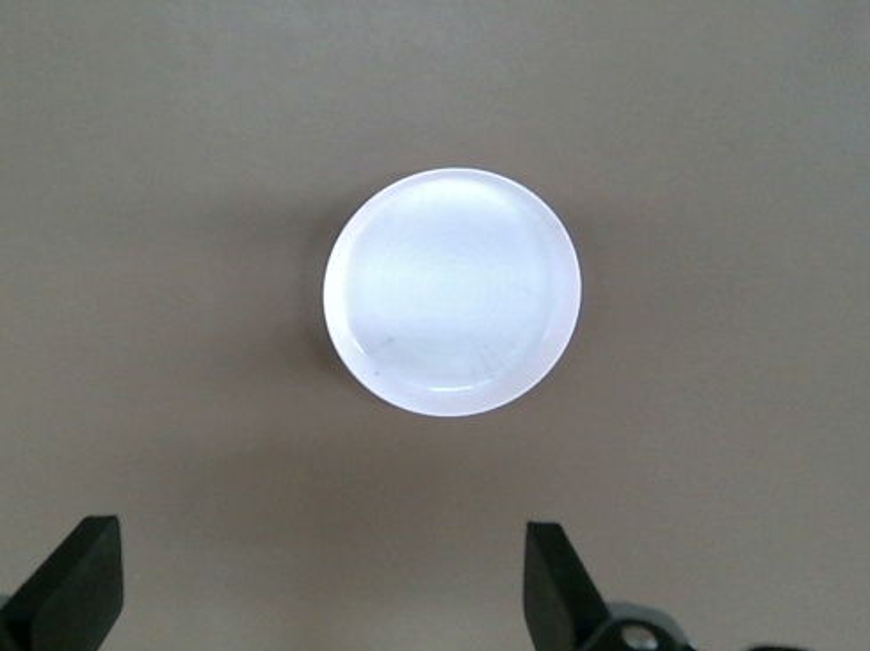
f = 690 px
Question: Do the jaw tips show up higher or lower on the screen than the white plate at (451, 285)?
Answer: lower

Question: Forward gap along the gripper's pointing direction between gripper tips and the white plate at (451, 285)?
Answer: 35.0 centimetres

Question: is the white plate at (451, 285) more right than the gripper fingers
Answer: yes

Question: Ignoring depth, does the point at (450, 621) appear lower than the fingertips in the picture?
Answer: yes

